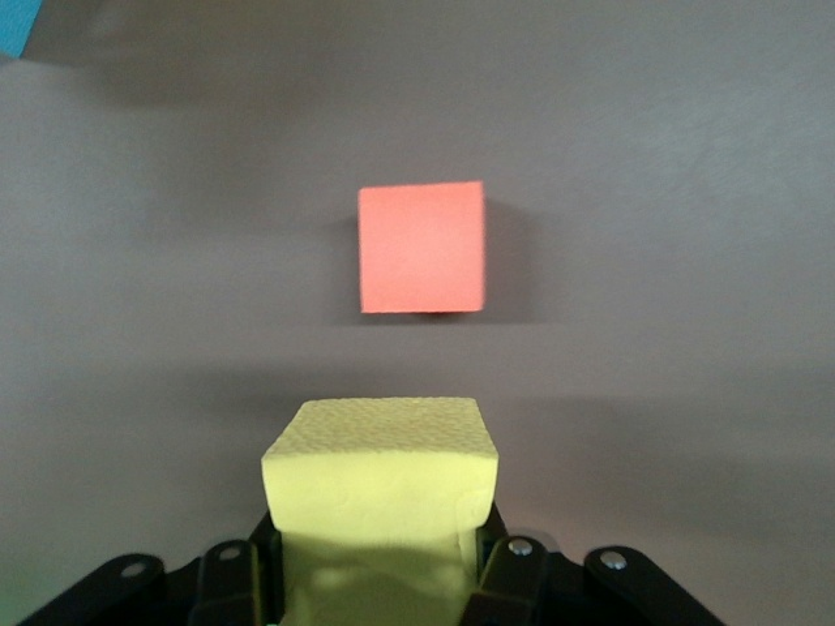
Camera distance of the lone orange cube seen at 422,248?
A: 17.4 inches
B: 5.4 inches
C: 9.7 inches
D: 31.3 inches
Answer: C
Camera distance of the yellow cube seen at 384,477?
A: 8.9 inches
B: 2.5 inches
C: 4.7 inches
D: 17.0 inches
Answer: C
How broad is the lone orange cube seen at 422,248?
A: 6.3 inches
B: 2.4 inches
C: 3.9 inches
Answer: B
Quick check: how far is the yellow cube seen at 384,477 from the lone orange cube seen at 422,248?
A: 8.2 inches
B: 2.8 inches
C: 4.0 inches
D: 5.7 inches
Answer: D
